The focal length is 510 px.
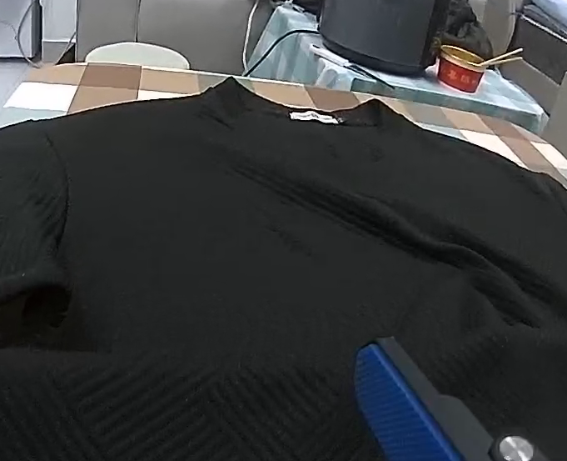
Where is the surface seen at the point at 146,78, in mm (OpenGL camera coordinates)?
(-160, 182, -578)

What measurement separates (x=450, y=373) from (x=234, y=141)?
27.2 centimetres

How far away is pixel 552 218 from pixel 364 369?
427mm

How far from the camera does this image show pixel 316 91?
0.65 metres

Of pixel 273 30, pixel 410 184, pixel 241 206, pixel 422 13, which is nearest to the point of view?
pixel 241 206

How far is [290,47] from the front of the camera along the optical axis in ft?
4.08

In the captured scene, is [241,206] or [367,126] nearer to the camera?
[241,206]

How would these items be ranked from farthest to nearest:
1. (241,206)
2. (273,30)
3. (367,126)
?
(273,30), (367,126), (241,206)

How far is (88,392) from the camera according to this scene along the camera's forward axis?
20.4cm

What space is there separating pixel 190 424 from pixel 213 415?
12 millimetres

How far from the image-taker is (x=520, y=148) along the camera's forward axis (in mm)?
666

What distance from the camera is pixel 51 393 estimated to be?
0.20 m

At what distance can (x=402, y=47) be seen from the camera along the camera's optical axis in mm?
1076

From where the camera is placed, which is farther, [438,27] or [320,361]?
[438,27]

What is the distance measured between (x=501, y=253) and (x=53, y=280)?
0.34 m

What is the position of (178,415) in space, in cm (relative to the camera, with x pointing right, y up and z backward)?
(-4.4, -8.5, -22.1)

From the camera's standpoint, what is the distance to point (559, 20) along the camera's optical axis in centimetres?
243.2

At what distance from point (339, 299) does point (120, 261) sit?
0.452 feet

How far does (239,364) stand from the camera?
25.0 centimetres

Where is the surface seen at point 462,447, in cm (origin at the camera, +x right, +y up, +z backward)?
(3.4, -3.7, -8.1)

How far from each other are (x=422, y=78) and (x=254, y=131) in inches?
31.41

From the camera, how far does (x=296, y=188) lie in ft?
1.34

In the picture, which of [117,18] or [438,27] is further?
[117,18]
